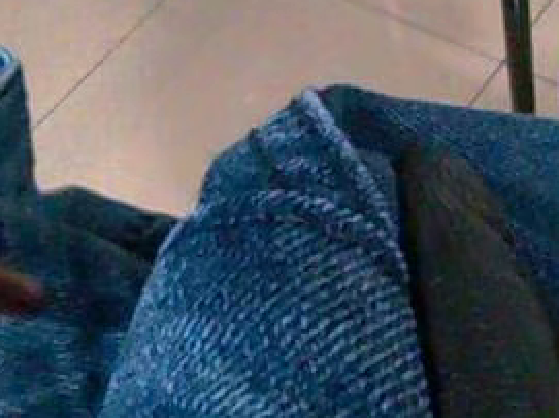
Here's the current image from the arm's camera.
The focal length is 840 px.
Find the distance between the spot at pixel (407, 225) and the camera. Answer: Maybe 7.8 centimetres.
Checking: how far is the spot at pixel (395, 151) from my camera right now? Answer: Depth: 10.4 centimetres.
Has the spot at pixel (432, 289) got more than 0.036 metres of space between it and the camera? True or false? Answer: true
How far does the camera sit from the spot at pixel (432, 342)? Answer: Around 6.6 centimetres.
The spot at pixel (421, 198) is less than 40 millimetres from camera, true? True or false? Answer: false
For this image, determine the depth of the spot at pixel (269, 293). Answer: Close to 6.5 centimetres.
